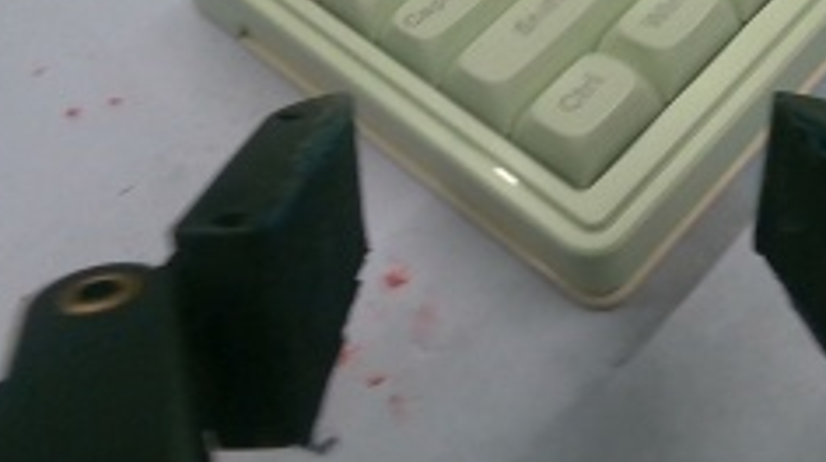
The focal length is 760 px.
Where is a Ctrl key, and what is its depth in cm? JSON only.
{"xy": [596, 106], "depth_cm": 13.1}
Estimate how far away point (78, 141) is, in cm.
19.3
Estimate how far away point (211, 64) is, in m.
0.199
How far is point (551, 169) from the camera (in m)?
0.135
